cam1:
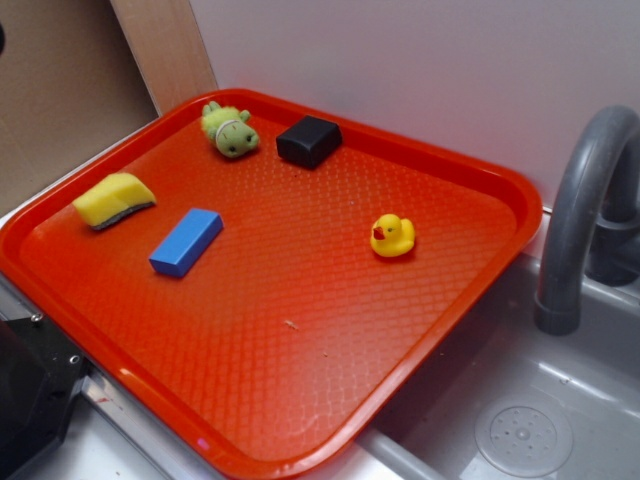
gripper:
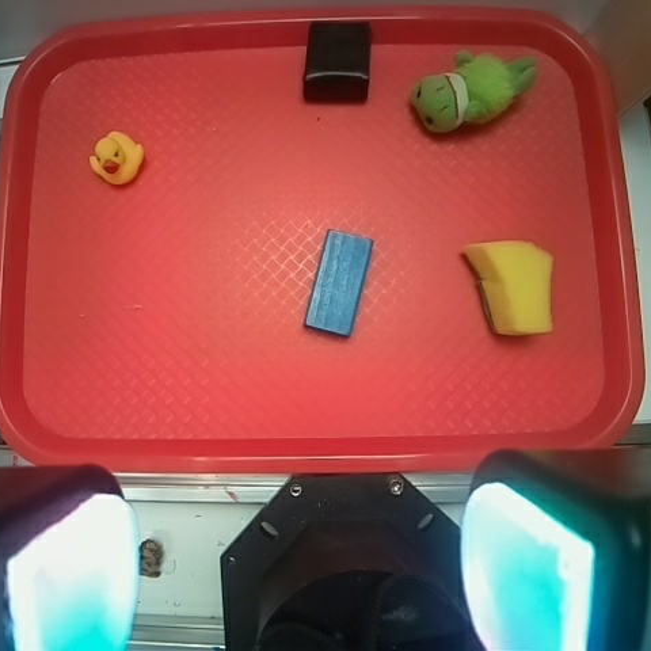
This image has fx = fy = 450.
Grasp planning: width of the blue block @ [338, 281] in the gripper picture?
approximately 2.9 centimeters
